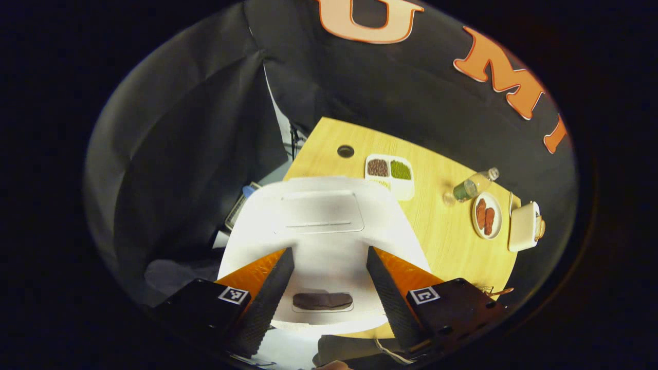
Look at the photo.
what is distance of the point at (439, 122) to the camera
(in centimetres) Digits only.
45.4
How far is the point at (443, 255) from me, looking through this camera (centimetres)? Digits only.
35.0
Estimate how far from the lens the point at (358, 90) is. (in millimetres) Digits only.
527
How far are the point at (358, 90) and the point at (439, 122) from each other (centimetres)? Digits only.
33.8
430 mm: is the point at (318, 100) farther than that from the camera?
Yes.
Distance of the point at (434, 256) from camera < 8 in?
No.
